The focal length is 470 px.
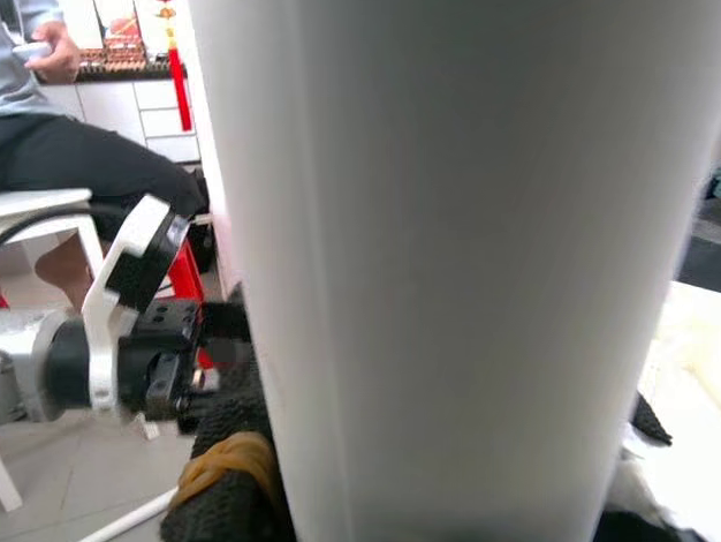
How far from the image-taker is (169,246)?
0.214 m

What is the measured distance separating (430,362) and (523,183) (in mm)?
21

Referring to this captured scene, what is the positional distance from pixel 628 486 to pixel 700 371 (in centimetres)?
38.9

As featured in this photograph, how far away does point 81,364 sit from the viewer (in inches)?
9.06

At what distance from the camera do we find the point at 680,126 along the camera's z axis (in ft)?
0.140

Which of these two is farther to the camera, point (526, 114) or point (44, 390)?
point (44, 390)

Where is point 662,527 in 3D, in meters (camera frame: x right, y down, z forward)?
(0.040, 0.034, 0.062)

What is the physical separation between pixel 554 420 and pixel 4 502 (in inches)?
58.79

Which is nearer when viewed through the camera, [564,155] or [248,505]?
[564,155]

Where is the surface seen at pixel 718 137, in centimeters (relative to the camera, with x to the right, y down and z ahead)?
(3.5, -1.3, 4.5)

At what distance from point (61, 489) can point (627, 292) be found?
146.0 cm

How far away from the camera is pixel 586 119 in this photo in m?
0.041

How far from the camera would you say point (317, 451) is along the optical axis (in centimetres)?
6.2

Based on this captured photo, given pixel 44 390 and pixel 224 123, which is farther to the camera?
pixel 44 390

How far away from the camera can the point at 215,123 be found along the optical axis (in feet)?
0.174

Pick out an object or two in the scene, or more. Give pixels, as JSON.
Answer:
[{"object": "white leg", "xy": [91, 245]}]

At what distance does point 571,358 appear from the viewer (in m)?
0.051

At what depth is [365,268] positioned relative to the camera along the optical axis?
4.9 centimetres
